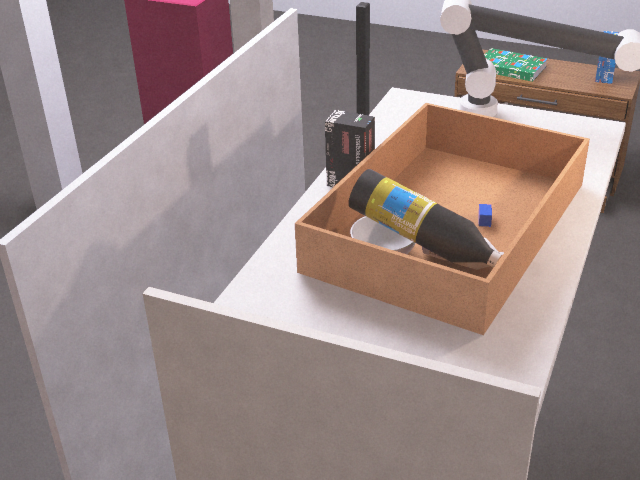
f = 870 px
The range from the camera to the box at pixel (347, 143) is 1.95 m.
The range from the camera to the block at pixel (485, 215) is 1.86 m.
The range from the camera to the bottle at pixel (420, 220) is 1.67 m.
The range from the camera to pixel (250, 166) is 2.40 m.
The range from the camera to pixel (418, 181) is 2.04 m.
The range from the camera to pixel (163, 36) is 3.22 m.
